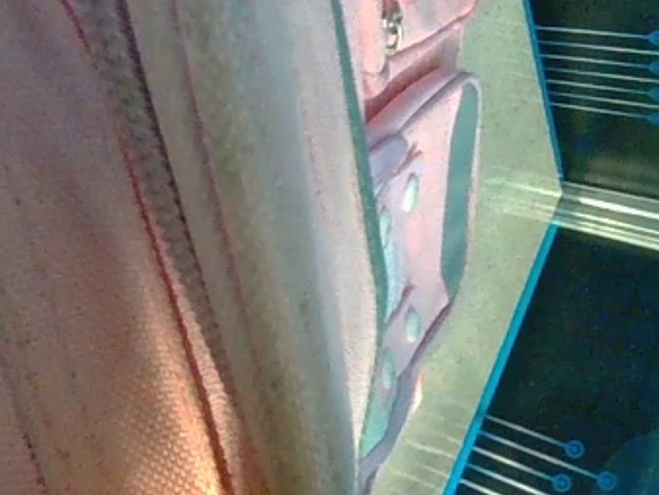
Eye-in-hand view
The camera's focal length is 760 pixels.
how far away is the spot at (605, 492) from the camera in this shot I'd say 74.4 cm.
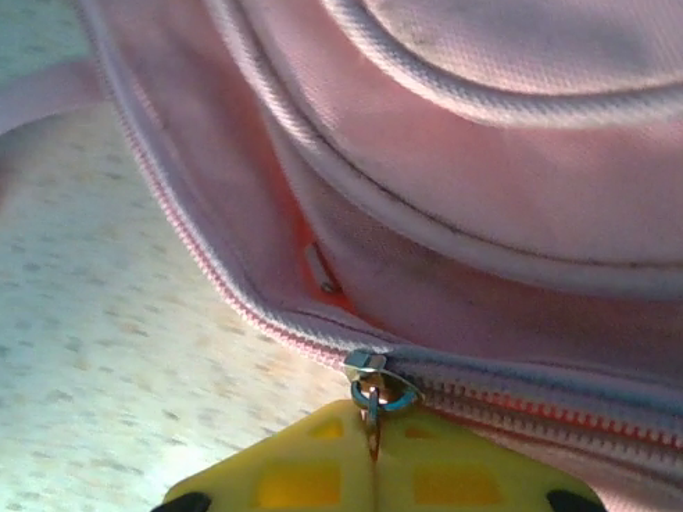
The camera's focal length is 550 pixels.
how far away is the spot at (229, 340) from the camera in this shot I'd say 16.4 cm.
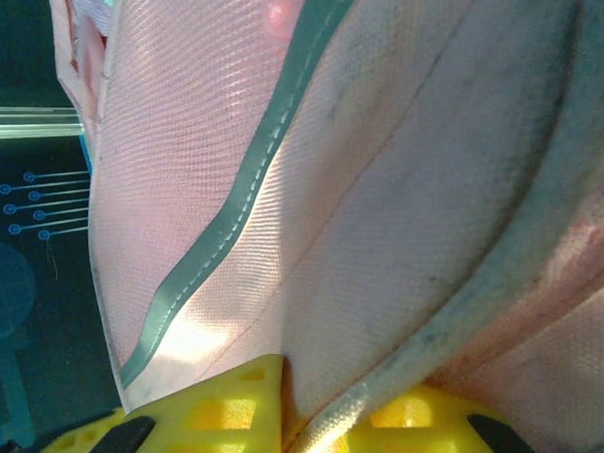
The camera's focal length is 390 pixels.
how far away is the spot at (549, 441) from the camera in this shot I'd say 6.0 cm.
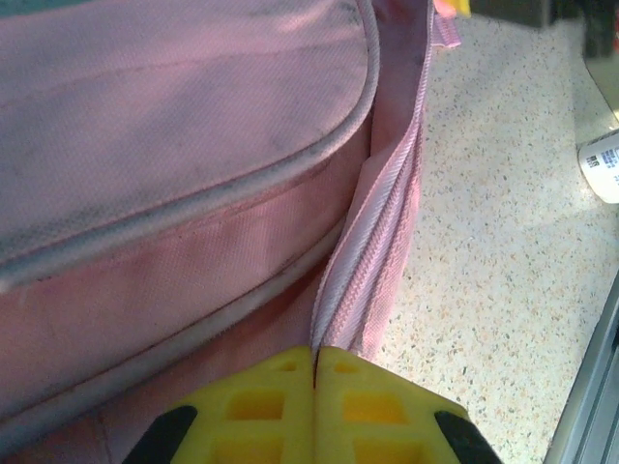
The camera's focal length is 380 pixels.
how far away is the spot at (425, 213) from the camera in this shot I'd say 24.5 cm.
